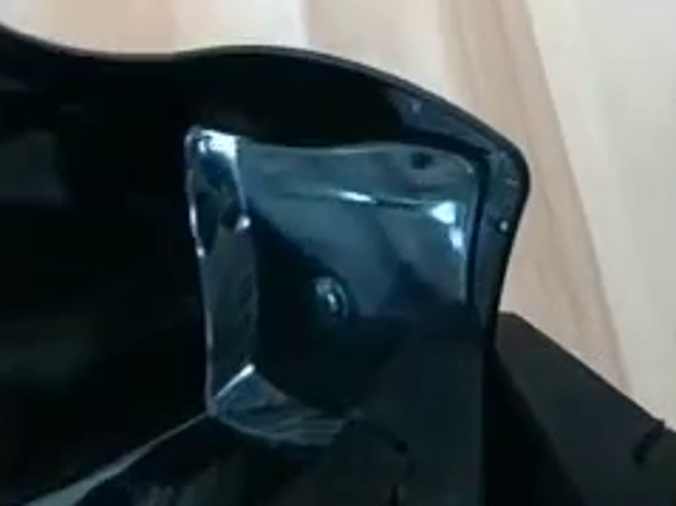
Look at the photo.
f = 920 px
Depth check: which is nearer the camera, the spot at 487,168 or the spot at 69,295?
The spot at 487,168.
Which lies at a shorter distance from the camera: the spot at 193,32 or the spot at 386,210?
The spot at 386,210.
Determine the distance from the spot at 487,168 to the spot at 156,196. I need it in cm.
Approx. 4.8 cm.
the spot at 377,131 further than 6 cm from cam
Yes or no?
Yes.
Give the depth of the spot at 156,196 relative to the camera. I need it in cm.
Approx. 13.2 cm.
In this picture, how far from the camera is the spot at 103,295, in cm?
Approx. 13.7 cm.
